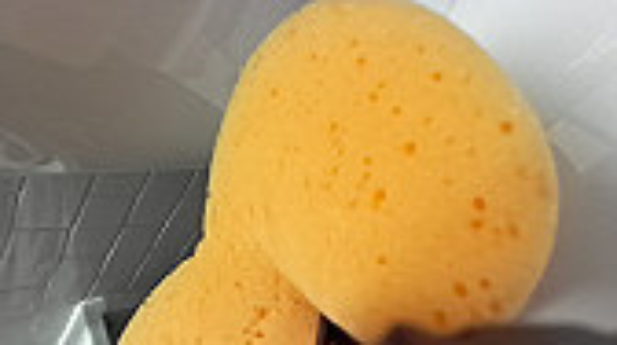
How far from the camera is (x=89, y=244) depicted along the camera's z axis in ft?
1.857

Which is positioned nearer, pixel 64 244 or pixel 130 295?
pixel 64 244

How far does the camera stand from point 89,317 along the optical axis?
659 millimetres

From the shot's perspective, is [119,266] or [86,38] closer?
[86,38]

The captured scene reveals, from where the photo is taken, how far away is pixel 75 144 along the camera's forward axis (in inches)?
10.15

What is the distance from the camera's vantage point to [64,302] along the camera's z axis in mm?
633

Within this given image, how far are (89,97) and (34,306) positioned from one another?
0.584 m

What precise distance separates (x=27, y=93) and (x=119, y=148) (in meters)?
0.077

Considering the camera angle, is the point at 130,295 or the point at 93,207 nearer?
the point at 93,207

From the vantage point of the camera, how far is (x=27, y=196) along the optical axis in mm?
443

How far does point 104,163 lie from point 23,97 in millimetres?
82

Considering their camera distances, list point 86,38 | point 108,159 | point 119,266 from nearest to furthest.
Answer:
1. point 86,38
2. point 108,159
3. point 119,266

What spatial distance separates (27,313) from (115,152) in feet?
1.809

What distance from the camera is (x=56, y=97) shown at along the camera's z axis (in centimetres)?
22.4

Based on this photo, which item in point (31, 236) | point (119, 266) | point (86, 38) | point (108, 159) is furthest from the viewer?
point (119, 266)

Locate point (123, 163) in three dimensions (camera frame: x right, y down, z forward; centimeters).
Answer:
(-16.2, -1.1, 29.3)

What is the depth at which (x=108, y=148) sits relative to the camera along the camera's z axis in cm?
27.5

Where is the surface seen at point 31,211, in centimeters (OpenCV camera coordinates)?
(-38.8, 5.2, 46.0)

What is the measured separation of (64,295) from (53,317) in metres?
0.075

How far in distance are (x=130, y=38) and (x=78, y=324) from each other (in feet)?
2.291

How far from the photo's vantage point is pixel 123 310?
70.6 centimetres

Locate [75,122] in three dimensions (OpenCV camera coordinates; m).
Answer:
(-0.172, -0.040, 0.244)

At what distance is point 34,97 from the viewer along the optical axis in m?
0.217
